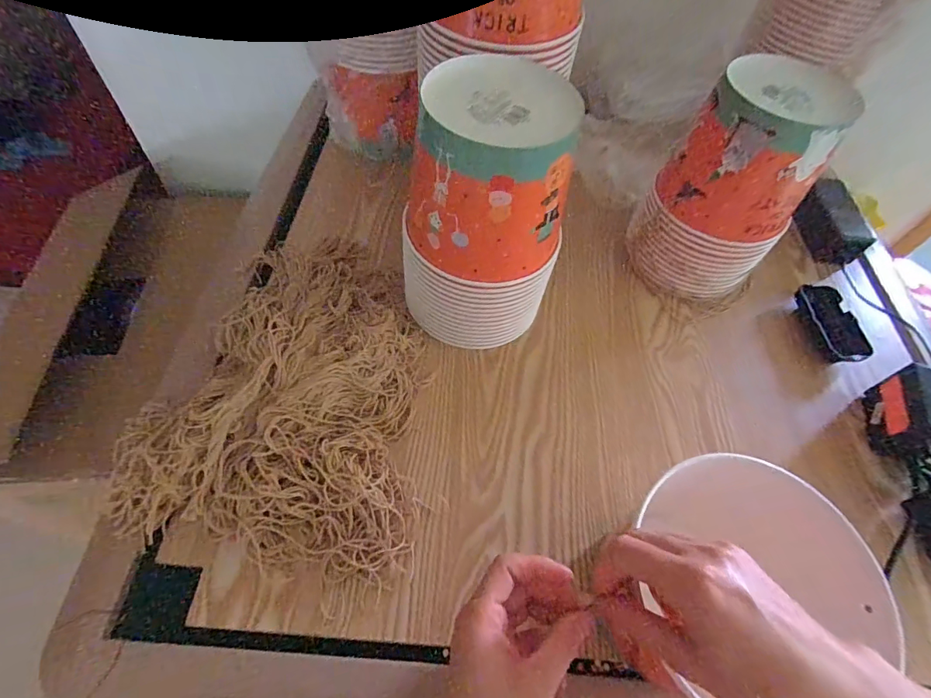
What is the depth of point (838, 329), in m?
0.53
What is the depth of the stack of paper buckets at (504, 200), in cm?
44.5
